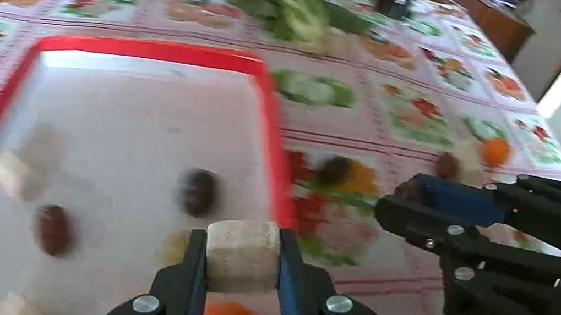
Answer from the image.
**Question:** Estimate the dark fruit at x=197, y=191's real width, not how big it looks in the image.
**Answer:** 0.02 m

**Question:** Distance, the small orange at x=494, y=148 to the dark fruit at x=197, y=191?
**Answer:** 0.31 m

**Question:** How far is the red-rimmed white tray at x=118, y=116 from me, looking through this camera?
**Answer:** 0.24 m

